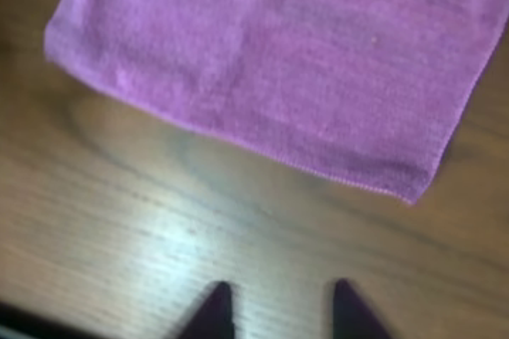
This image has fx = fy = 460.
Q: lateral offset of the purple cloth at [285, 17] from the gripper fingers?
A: 0.4 cm right
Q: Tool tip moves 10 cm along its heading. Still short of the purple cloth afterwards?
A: yep
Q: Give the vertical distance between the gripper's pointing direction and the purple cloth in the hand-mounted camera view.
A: 2.3 cm up
